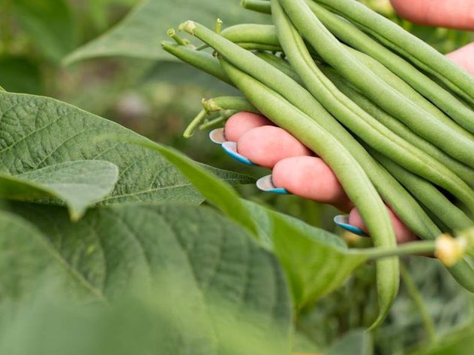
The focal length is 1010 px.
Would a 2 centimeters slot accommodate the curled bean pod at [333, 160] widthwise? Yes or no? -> yes
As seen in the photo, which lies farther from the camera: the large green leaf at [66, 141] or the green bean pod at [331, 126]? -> It's the green bean pod.
